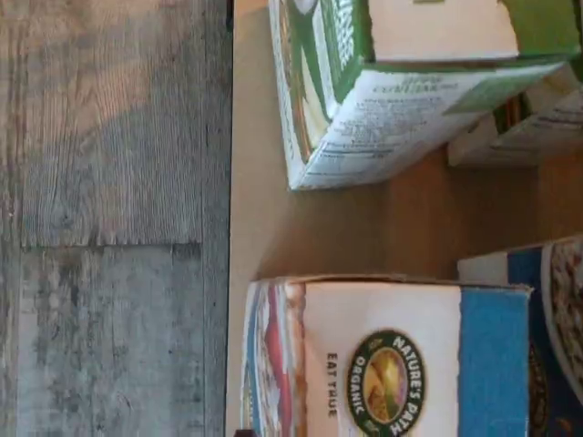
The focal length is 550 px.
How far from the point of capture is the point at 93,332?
405mm

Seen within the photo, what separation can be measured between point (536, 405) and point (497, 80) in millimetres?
163

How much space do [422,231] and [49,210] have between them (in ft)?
0.894

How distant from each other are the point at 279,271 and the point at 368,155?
0.119 m

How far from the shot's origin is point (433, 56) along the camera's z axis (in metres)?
0.151

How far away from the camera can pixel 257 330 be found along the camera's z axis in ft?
0.724

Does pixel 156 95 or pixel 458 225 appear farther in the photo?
pixel 156 95

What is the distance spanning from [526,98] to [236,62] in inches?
7.21

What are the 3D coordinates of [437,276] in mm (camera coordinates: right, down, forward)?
(88, 31, 351)

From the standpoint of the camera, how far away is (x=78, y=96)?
42.5 cm

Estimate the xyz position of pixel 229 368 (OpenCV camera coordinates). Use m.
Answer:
(-0.043, 0.086, 0.337)

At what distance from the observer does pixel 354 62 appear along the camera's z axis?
0.151 meters

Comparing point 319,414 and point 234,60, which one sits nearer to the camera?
point 319,414

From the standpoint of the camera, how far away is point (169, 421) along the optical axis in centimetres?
40.2

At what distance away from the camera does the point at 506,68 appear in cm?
15.8

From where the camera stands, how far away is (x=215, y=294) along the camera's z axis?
41.5 centimetres

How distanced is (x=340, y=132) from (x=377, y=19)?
64 mm

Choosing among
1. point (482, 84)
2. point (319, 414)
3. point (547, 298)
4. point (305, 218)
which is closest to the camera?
point (319, 414)

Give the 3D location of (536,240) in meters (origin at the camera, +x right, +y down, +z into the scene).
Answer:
(0.154, 0.008, 0.358)

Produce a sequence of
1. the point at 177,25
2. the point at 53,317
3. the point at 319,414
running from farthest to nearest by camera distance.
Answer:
the point at 177,25
the point at 53,317
the point at 319,414

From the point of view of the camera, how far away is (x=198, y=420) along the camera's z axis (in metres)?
0.404

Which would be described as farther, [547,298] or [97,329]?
[97,329]

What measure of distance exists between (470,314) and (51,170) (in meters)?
0.362
